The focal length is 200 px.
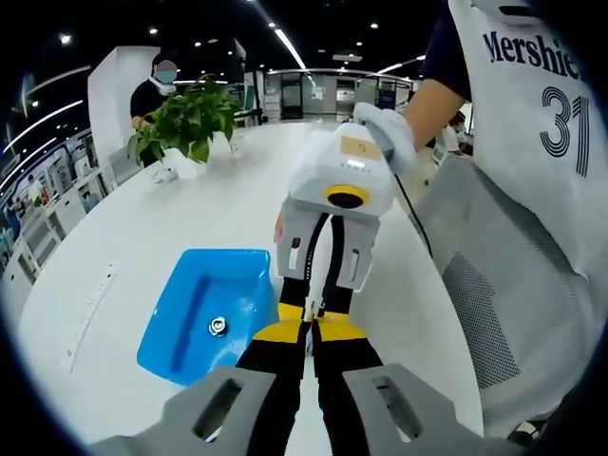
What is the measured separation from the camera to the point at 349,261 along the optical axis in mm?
163

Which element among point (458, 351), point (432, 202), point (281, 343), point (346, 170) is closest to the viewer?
point (281, 343)

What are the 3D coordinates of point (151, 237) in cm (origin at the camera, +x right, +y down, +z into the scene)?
(-33.7, 1.7, 33.8)

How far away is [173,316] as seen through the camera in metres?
0.180

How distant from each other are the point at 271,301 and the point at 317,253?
0.108 m

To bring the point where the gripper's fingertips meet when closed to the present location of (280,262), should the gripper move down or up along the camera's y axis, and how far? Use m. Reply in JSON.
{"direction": "up", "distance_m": 0.031}

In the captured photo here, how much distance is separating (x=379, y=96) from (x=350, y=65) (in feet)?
4.406

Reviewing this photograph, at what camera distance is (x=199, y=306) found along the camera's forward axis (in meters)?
0.220

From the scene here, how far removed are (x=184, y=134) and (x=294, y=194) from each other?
527 mm

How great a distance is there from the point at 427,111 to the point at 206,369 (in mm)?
400

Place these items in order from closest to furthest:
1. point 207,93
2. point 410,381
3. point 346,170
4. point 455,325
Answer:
point 410,381, point 346,170, point 455,325, point 207,93

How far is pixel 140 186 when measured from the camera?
1.980 ft

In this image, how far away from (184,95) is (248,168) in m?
0.350

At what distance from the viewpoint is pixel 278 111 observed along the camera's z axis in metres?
5.515

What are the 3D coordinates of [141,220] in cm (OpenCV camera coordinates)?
(-43.5, -2.1, 39.2)

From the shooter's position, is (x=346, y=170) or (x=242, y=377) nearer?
(x=242, y=377)

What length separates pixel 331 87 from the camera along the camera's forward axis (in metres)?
5.014

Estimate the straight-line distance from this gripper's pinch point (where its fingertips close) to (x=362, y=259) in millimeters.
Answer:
73

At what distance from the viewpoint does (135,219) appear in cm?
39.8

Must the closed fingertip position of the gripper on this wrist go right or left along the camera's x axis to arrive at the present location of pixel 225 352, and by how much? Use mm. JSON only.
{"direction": "left", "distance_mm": 91}

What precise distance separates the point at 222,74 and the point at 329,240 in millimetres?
5765

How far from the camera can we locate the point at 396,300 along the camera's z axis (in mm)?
228

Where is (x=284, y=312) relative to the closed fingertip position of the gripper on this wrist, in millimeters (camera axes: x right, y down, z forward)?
(-22, 9, 37)

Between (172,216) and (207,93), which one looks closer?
(172,216)

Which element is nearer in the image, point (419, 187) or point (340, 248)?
point (340, 248)

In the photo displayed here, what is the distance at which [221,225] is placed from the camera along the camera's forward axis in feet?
1.207

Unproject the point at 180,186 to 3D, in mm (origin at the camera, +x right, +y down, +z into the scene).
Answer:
(-409, -136, 543)
